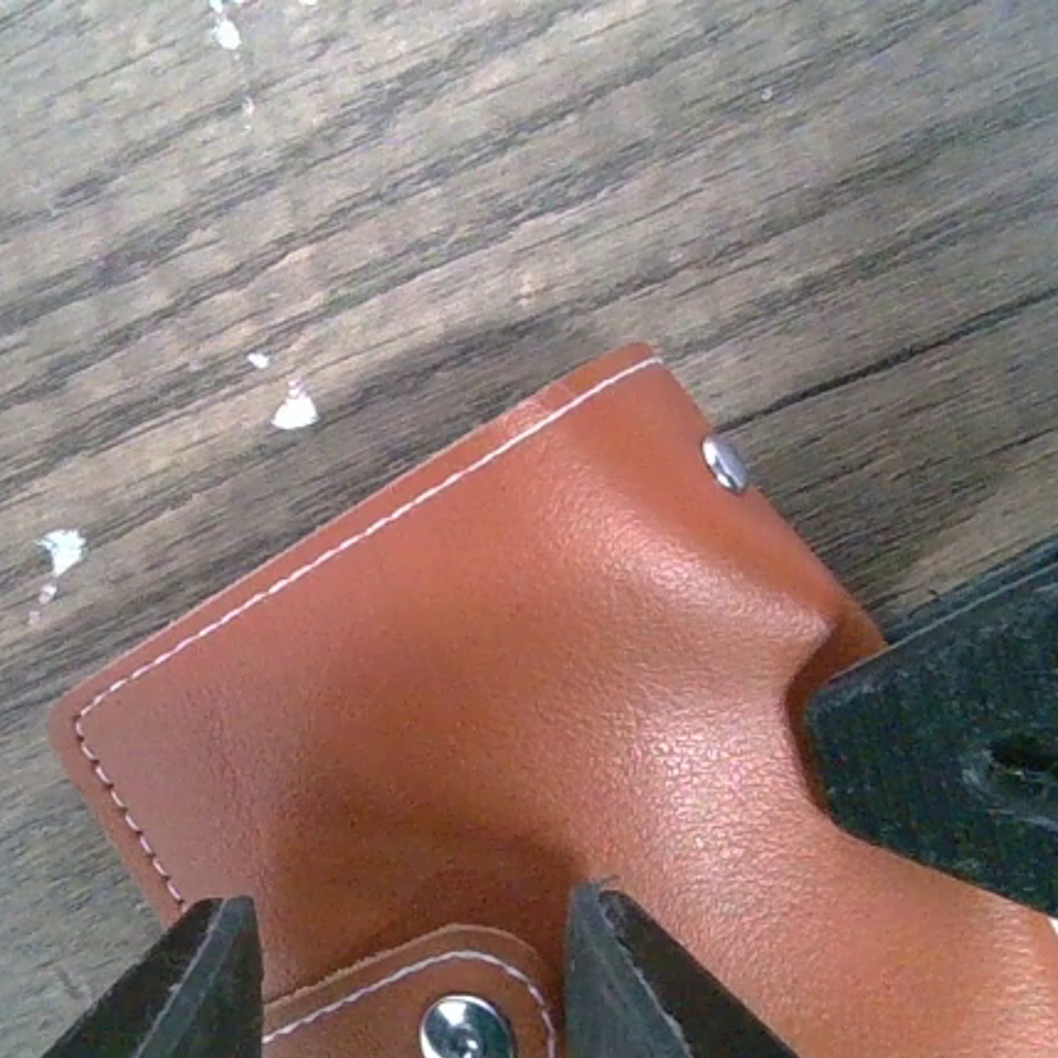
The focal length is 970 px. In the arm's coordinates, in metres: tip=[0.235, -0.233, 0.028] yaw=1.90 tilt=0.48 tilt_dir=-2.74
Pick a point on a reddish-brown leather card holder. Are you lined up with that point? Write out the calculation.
Reddish-brown leather card holder: at (526, 679)
Spot straight below the gripper: (413, 950)
Offset right in the image ~ 0.011 m
Offset up in the image ~ 0.027 m
Image right, in the arm's axes = (cos(yaw), sin(yaw)) = (cos(1.90), sin(1.90)) = (-0.323, 0.946)
Image up, in the arm's axes = (-sin(yaw), cos(yaw)) = (-0.946, -0.323)
Move = offset right * image right + offset up * image up = 0.011 * (-0.323, 0.946) + 0.027 * (-0.946, -0.323) = (-0.029, 0.002) m
New position = tip + move = (0.235, -0.233) + (-0.029, 0.002) = (0.206, -0.231) m
Length of the move = sqrt((-0.029)**2 + 0.002**2) = 0.029 m
Lined up (within 0.02 m)? 0.029 >= 0.02, so no
